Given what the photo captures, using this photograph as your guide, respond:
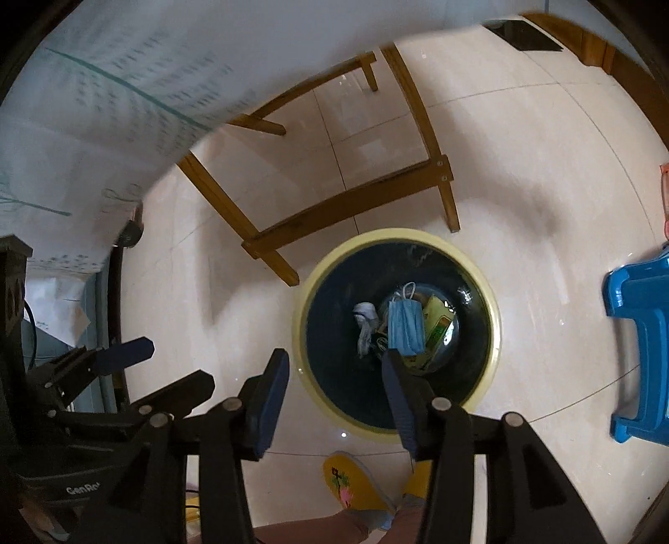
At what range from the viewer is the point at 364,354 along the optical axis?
43.7 cm

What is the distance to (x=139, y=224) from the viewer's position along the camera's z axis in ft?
3.71

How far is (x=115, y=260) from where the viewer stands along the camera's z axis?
4.087 ft

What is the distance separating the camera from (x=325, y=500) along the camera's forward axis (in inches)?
19.90

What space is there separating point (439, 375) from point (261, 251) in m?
0.41

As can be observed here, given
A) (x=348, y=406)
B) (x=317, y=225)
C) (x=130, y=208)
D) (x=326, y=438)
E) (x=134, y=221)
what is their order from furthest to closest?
(x=134, y=221), (x=326, y=438), (x=317, y=225), (x=348, y=406), (x=130, y=208)

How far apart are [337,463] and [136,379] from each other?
120.6 centimetres

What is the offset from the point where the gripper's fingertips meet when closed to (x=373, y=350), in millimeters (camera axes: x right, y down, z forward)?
(70, 80, 341)

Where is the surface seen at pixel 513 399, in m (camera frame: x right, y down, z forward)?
(0.349, 0.217, 0.378)

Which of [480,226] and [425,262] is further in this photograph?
[480,226]

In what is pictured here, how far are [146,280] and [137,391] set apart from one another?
613 millimetres

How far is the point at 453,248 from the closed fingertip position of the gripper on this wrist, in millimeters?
183

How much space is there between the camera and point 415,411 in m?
0.08

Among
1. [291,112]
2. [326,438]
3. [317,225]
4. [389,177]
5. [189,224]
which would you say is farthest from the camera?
[189,224]

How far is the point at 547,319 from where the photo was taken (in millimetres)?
368

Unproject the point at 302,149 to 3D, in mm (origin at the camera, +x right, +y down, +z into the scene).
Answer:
(-98, -412, 676)

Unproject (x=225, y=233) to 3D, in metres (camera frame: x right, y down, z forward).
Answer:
(-0.357, -0.179, 0.769)

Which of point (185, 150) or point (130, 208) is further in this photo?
point (130, 208)

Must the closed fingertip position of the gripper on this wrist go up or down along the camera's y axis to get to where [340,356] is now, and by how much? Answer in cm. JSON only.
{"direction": "down", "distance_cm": 6.8}

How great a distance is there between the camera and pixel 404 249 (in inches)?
11.68

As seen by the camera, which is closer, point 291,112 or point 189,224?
point 291,112

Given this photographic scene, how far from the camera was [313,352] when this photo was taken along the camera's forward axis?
32.7cm

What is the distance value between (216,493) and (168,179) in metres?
1.51

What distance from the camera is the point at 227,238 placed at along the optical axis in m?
0.76

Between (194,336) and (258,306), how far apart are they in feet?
1.08

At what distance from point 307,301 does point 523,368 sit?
42.5 cm

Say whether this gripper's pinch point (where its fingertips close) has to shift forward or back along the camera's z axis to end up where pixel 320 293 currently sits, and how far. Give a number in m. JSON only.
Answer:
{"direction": "forward", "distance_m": 0.198}
